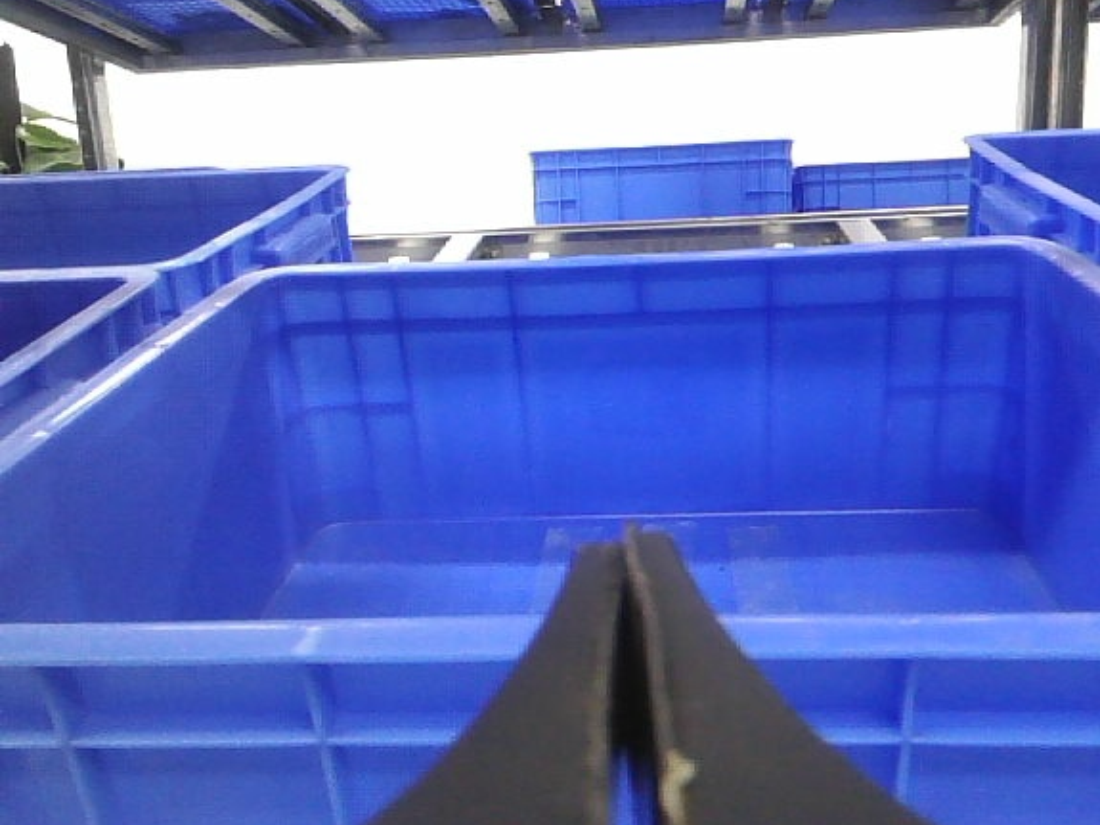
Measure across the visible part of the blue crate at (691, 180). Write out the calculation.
True span ≈ 41.9 cm
Edge pixels: (534, 188), (790, 176)
Apparent span = √((790 − 534)² + (188 − 176)²) = 256 px
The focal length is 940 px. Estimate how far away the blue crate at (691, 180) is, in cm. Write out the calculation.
Depth = focal length × true span / apparent span = 940 × 41.9 / 256 = 153.9 cm
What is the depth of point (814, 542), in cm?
52.3
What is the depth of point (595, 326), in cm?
51.3
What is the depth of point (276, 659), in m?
0.22
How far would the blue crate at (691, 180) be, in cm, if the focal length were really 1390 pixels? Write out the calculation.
Depth = focal length × true span / apparent span = 1390 × 41.9 / 256 = 227.5 cm
